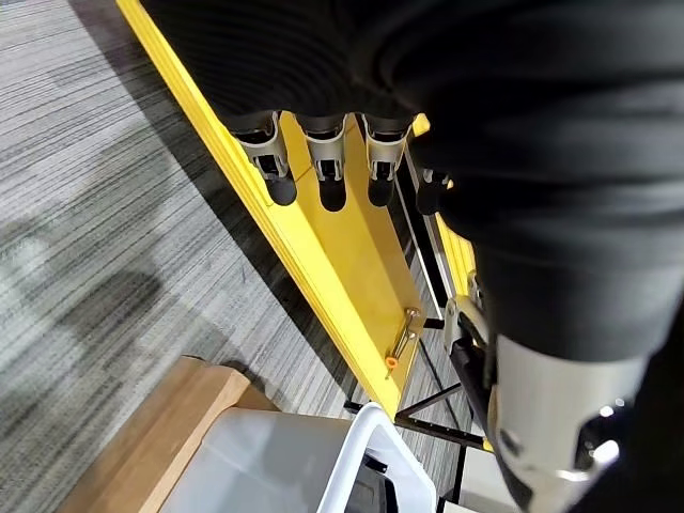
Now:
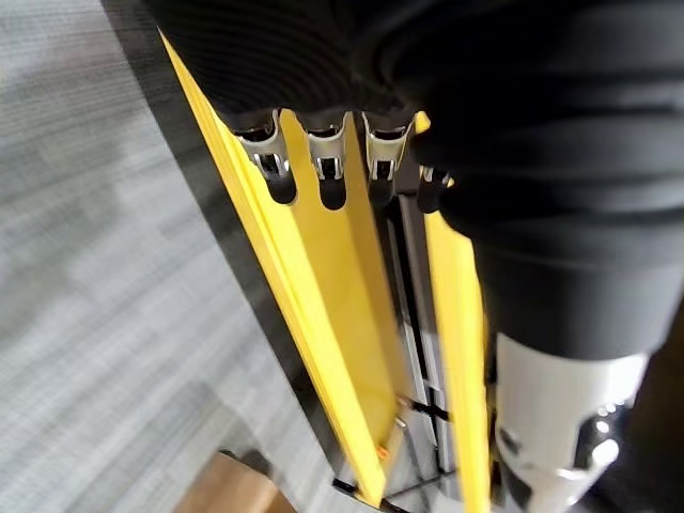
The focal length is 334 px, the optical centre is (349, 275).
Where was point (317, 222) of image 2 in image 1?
hidden
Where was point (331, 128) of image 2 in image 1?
on the gripper
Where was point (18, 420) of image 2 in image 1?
out of view
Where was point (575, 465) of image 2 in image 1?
on the gripper
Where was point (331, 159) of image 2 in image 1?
on the gripper
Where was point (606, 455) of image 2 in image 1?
on the gripper
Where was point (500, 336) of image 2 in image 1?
on the gripper
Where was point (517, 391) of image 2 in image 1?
on the gripper
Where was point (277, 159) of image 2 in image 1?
on the gripper
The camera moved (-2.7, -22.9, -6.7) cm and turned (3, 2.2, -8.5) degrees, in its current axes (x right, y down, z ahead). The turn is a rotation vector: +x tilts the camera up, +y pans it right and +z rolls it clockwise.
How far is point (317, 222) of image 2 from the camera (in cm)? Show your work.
Same point in image 1: hidden, so can't triangulate
Estimated depth ≈ 68.7 cm
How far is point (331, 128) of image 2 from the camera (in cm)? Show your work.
Same point in image 1: it moves with the camera, so can't triangulate
Estimated depth ≈ 13.8 cm
